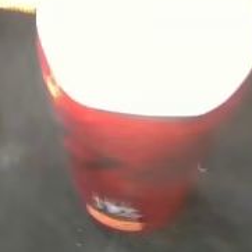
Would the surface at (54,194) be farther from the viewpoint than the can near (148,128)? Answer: yes
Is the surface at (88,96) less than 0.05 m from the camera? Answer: no
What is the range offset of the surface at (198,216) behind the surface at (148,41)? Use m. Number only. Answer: 0.13
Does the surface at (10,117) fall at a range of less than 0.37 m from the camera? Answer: yes
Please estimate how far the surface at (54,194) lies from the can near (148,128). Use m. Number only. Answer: 0.15
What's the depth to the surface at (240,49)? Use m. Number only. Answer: 0.11
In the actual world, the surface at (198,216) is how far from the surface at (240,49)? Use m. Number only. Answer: 0.15
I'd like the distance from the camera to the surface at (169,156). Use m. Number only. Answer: 0.13
